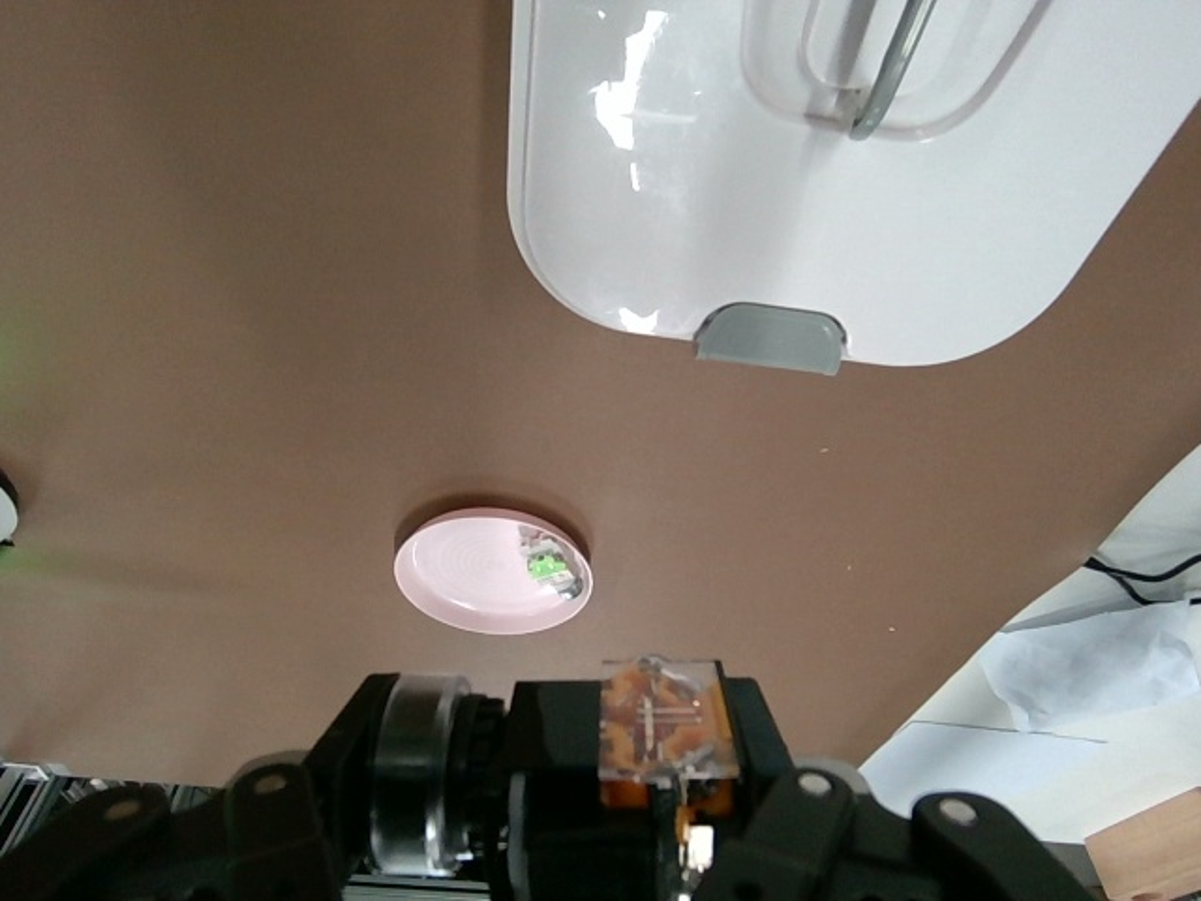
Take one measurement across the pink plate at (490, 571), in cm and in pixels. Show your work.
Actual span: about 18.1 cm
Edge pixels: (395, 571), (590, 571)
Span in the image = 590 - 395 = 195 px
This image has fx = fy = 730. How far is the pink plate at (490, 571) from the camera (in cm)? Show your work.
Distance from the camera = focal length * actual span / span in the image = 730 * 18.1 / 195 = 67.8 cm
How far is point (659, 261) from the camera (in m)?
0.293
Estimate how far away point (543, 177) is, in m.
0.271
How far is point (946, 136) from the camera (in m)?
0.259
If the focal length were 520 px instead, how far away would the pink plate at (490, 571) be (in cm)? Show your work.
Distance from the camera = focal length * actual span / span in the image = 520 * 18.1 / 195 = 48.3 cm
